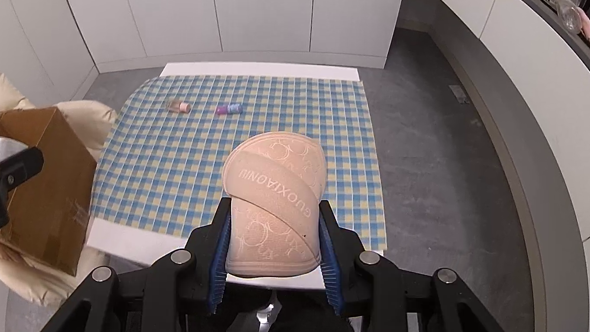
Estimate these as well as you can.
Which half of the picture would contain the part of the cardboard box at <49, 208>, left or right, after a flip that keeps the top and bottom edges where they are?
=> right
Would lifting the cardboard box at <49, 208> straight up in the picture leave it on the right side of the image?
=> no
